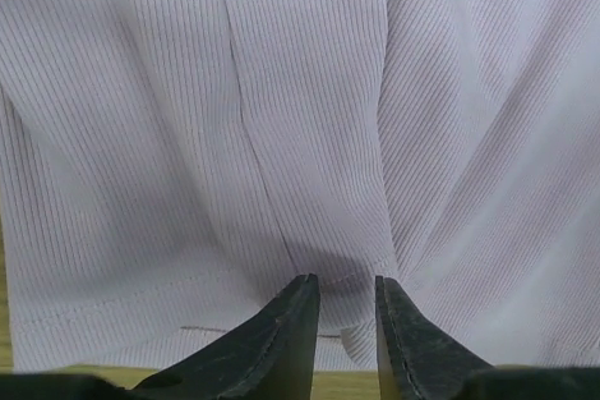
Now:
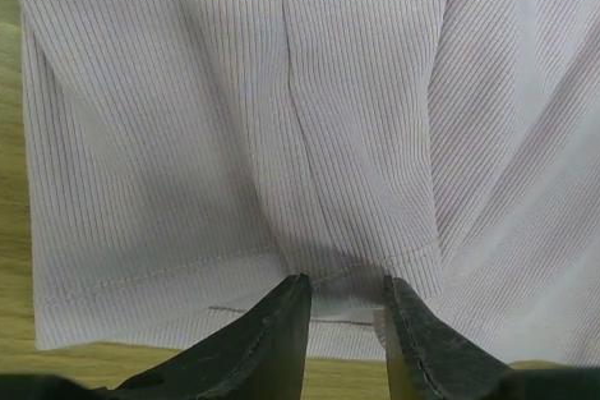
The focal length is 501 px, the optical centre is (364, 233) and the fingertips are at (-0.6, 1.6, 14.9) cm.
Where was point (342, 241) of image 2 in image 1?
[302, 260]
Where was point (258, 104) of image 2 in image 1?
[215, 136]
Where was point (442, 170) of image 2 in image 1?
[395, 189]
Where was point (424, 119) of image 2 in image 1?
[375, 142]
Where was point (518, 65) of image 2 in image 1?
[461, 88]
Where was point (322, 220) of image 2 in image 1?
[281, 241]
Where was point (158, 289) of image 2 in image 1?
[130, 312]
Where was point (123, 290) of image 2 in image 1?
[96, 315]
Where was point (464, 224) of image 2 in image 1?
[419, 238]
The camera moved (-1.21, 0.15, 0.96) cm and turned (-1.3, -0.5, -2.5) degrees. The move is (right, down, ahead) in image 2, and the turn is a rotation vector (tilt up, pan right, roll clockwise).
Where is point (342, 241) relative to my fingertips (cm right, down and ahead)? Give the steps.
In image 1: (302, 260)
Lens distortion: small
Without the rotation = (302, 260) rotated by (1.3, 0.5, 2.5) degrees = (306, 246)
Parallax in x = 306 - 342 = -36 px
Pixels from centre = 306 - 364 = -58 px
Depth = (focal length × move right - pixels from centre × move ahead) / parallax = (501 × (-1.21) - (-58) × 0.96) / (-36) = (-606.21 - (-55.68)) / (-36) = -550.53 / (-36) = 15.3 cm
Right of the camera = (x - centre x) × depth / focal length = (342 - 364) × 15.3 / 501 = -0.7 cm
Down from the camera = (y - centre y) × depth / focal length = (241 - 233) × 15.3 / 501 = 0.2 cm
Offset = (right, down, depth) - fingertips = (-0.7, 0.2, 15.3) - (-0.6, 1.6, 14.9) = (-0.1, -1.4, 0.4) cm
Is that point where the fingertips would close? maybe
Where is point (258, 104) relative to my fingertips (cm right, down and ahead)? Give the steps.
In image 1: (215, 136)
Lens distortion: small
Without the rotation = (215, 136) rotated by (1.3, 0.5, 2.5) degrees = (224, 118)
Parallax in x = 224 - 258 = -34 px
Pixels from centre = 224 - 364 = -140 px
Depth = (focal length × move right - pixels from centre × move ahead) / parallax = (501 × (-1.21) - (-140) × 0.96) / (-34) = (-606.21 - (-134.4)) / (-34) = -471.81 / (-34) = 13.9 cm
Right of the camera = (x - centre x) × depth / focal length = (258 - 364) × 13.9 / 501 = -2.9 cm
Down from the camera = (y - centre y) × depth / focal length = (104 - 233) × 13.9 / 501 = -3.6 cm
Offset = (right, down, depth) - fingertips = (-2.9, -3.6, 13.9) - (-0.6, 1.6, 14.9) = (-2.3, -5.2, -1.0) cm
Is that point where the fingertips would close? no
